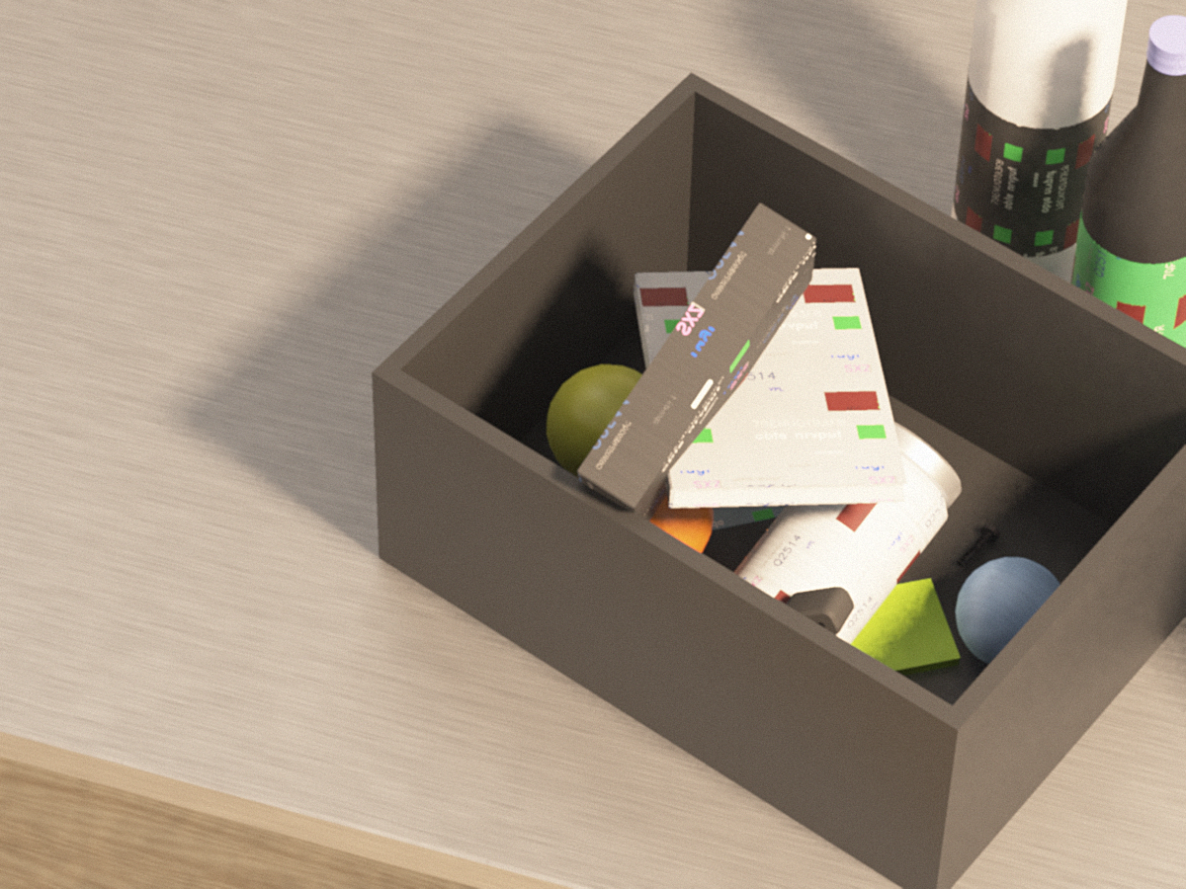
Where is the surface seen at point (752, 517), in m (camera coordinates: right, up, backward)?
(0.095, -0.043, -2.594)

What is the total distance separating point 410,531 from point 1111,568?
419 millimetres

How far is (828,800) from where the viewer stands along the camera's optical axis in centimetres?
242.2

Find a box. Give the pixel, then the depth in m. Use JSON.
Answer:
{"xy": [702, 362], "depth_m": 2.385}

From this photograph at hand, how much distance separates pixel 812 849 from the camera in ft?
8.03

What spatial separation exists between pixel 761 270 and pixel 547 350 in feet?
0.78

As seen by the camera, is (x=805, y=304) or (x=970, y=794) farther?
(x=805, y=304)

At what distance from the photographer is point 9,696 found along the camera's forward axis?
2.51m

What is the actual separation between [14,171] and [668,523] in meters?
0.53

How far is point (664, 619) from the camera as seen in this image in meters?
2.41

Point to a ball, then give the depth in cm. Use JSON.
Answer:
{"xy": [1000, 603], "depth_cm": 248.2}

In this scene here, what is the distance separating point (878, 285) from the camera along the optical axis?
2.59m

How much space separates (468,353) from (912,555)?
0.922ft

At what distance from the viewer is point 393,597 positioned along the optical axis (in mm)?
2557

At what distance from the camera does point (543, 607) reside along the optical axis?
248.9 cm

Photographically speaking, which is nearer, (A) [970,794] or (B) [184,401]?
(A) [970,794]

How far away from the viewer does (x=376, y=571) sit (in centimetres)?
256.9

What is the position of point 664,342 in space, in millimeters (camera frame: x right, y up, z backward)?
(41, 59, -2498)
